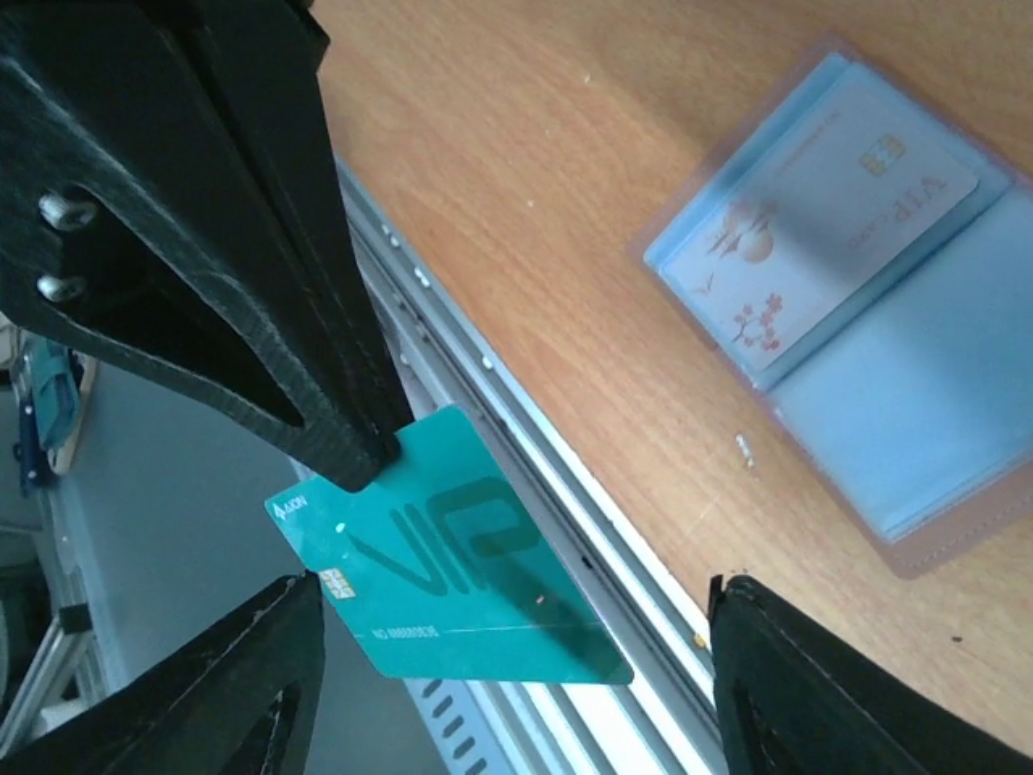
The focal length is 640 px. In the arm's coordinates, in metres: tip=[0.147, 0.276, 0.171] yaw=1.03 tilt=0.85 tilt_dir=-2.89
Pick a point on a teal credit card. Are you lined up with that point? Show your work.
Teal credit card: at (439, 572)
Going straight down, the gripper lands at: (551, 597)
Error right in the image ≈ -0.027 m
Error up in the image ≈ 0.000 m
Image right, in the arm's axes = (cos(yaw), sin(yaw)) = (cos(1.03), sin(1.03)) = (0.515, 0.857)
Image up, in the arm's axes = (-sin(yaw), cos(yaw)) = (-0.857, 0.515)
Move = error right * image right + error up * image up = -0.027 * (0.515, 0.857) + 0.000 * (-0.857, 0.515) = (-0.014, -0.023) m
Goal = tip + move = (0.147, 0.276) + (-0.014, -0.023) = (0.133, 0.253) m
Length of the move = sqrt((-0.014)^2 + (-0.023)^2) = 0.027 m
Lined up (within 0.02 m)? 0.027 >= 0.02, so no
